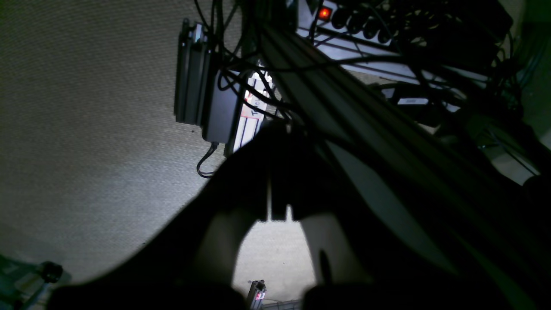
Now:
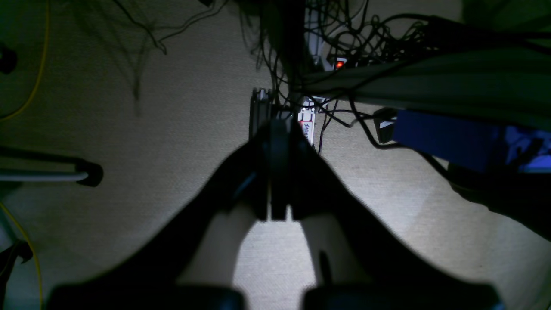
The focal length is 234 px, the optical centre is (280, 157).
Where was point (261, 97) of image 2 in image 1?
[195, 38]
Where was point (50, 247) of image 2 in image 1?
out of view
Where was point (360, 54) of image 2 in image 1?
[359, 2]
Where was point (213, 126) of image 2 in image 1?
[115, 68]
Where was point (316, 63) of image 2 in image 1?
[288, 5]
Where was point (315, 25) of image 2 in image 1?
out of view
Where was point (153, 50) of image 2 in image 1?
out of view
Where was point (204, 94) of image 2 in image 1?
[93, 11]
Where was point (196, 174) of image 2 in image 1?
[94, 131]
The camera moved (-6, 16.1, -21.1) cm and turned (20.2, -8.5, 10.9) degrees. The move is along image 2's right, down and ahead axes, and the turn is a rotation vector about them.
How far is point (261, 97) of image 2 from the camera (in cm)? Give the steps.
Match in image 1: (195, 38)
Lens distortion: small
Without the rotation = (195, 38) rotated by (-20.2, 8.5, -10.9) degrees = (228, 144)
Disparity in y = 144 - 97 = 47 px
Pixels from centre = 144 - 157 = -13 px
Depth = (focal length * move down - pixels from centre * move ahead) / disparity = (234 * 16.1 - (-13) * (-21.1)) / 47 = (3767.4 - 274.3) / 47 = 3493.1 / 47 = 74.3 cm
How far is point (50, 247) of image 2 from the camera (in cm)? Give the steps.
Match in image 1: out of view, so can't triangulate
Depth by eye: about 78.9 cm
